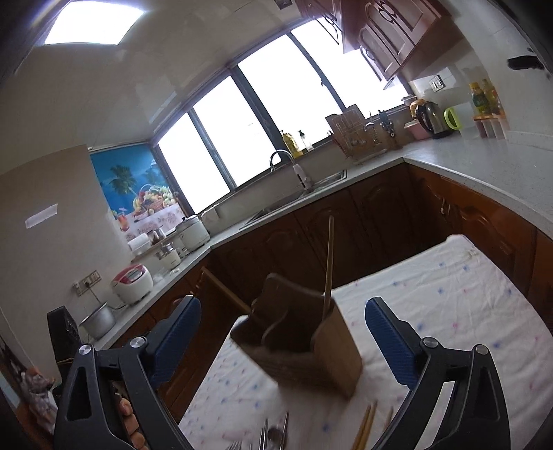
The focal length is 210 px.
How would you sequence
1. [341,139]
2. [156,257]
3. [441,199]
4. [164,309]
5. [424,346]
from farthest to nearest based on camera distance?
[156,257] → [341,139] → [164,309] → [441,199] → [424,346]

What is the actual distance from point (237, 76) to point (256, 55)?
26.0cm

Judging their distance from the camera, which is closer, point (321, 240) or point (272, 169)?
point (321, 240)

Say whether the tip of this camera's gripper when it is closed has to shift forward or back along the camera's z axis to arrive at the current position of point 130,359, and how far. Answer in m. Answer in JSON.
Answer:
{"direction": "back", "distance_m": 0.077}

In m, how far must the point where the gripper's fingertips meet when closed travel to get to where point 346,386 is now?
0.172

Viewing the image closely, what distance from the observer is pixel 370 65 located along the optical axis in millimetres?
1051

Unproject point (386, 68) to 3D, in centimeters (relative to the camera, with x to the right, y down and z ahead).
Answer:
(60.9, -96.6, 81.4)

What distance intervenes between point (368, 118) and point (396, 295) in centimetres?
131.9

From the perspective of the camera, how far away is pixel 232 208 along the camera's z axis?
1808 millimetres

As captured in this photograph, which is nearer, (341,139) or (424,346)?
(424,346)

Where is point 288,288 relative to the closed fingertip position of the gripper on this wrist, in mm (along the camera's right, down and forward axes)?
(7, 22, 107)

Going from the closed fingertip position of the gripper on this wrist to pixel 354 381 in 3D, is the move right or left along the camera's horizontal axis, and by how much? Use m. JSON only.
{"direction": "right", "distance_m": 0.091}

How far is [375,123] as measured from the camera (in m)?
1.113

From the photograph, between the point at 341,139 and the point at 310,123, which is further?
the point at 310,123

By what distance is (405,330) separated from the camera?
0.073 meters

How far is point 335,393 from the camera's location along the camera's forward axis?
208 millimetres

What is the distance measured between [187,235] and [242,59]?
1.603 m

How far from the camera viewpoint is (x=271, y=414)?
22.7 cm

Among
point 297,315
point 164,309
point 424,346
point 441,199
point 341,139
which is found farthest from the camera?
point 341,139

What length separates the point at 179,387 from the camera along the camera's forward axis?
0.805 meters

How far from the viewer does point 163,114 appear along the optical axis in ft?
5.298

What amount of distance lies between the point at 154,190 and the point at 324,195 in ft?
5.430

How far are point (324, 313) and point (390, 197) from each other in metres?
0.935

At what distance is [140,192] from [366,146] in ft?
6.243

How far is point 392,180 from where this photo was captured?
35.95 inches

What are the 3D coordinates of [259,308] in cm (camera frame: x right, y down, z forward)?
(-2.9, 9.5, 27.4)

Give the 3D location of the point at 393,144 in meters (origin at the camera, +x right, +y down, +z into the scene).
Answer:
(0.712, -0.587, 1.116)
